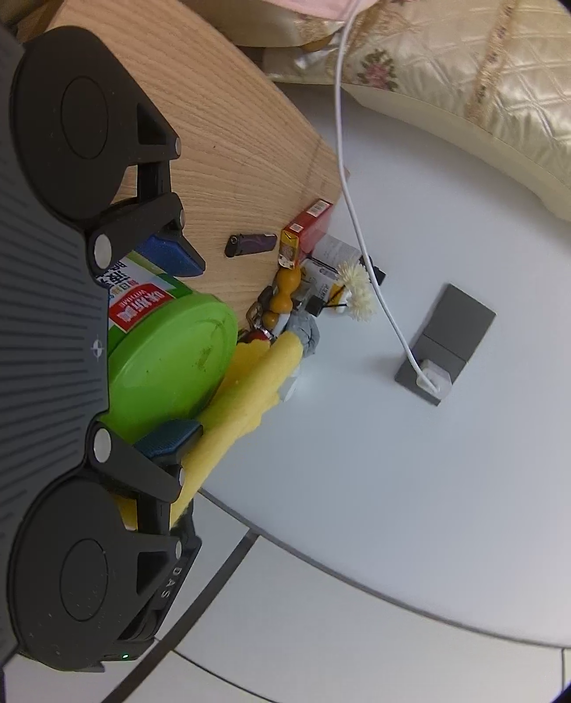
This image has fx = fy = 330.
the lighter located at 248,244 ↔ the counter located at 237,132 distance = 10.5 cm
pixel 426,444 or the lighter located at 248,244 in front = the lighter located at 248,244
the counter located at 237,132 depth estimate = 18.3 cm
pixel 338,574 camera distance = 62.2 cm
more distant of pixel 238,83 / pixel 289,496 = pixel 289,496
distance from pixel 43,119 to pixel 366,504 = 64.8 cm
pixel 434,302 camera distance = 42.9 cm
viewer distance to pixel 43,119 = 3.5 cm
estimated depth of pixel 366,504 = 55.4 cm
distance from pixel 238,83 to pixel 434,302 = 38.5 cm
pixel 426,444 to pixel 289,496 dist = 29.1 cm
